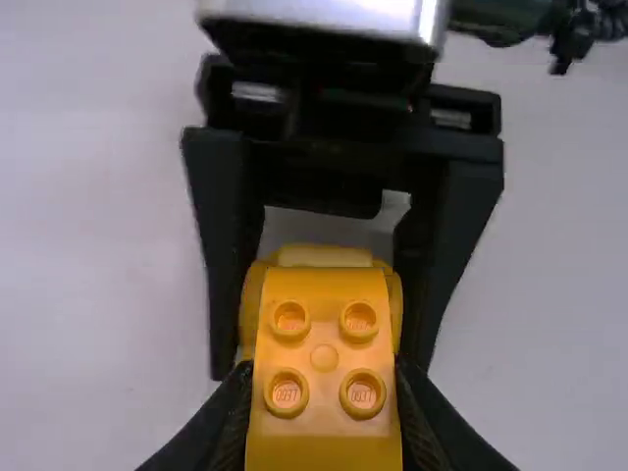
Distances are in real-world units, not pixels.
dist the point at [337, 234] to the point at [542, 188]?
Somewhere around 12.0 cm.
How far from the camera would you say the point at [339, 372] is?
Depth: 8.5 cm.
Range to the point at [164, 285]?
The camera is 17.2 cm from the point at [164, 285].
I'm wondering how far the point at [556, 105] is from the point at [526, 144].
Best guess: 5.4 cm.
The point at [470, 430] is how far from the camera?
Roughly 6.1 cm from the viewpoint.
